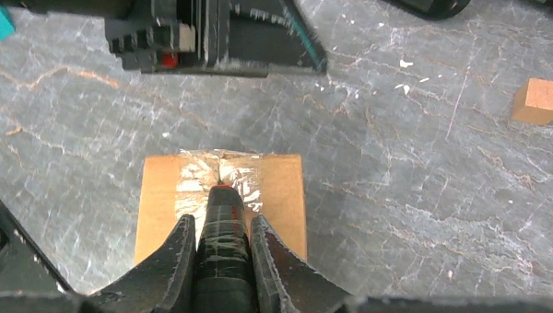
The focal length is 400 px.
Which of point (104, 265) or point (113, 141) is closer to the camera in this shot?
point (104, 265)

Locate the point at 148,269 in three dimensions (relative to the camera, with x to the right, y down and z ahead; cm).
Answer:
(-3.0, 2.6, 8.9)

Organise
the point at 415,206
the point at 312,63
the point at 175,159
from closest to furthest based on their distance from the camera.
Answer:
1. the point at 312,63
2. the point at 175,159
3. the point at 415,206

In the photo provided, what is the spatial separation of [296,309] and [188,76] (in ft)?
1.170

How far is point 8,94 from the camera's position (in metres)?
0.409

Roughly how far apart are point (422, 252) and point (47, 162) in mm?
356

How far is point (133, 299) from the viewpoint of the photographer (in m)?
0.070

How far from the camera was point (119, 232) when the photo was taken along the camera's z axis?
1.139 ft

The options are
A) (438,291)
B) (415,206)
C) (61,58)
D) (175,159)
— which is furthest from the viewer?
(61,58)

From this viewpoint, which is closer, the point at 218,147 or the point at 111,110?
the point at 218,147

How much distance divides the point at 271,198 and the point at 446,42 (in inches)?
9.80

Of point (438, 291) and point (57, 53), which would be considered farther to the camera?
point (57, 53)

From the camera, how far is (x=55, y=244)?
0.349m

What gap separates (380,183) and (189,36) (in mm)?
232

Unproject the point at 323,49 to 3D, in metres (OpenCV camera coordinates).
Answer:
(0.023, -0.056, 0.216)

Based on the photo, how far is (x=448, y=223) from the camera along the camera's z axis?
1.073ft

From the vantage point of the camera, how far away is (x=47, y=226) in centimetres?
35.5

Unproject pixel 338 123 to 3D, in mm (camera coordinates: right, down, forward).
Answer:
(53, -28, 363)

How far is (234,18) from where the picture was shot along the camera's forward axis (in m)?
0.176

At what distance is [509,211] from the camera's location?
0.327m

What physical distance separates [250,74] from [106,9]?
0.069 meters

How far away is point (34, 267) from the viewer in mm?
342

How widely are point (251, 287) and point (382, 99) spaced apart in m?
0.288
